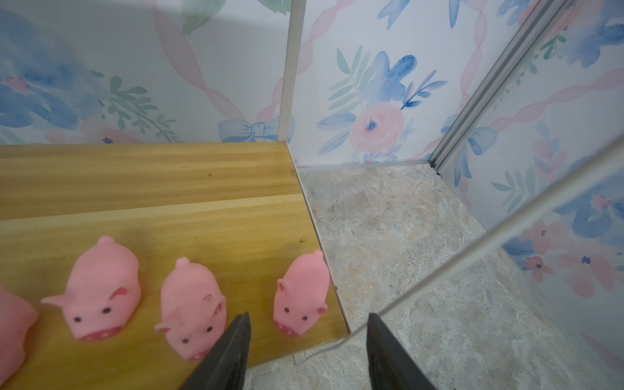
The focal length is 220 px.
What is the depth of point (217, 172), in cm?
21.3
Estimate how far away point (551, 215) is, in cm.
43.0
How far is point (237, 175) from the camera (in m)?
0.215
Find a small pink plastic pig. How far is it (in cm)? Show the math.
Location: (98, 302)
Edges: (72, 268), (129, 317)
Size in pixels = sqrt((129 - 72)^2 + (317 - 268)^2) = 75 px
Actual size ≈ 3.9 cm
Distance = focal length * actual size / size in pixels = 220 * 3.9 / 75 = 11.4 cm
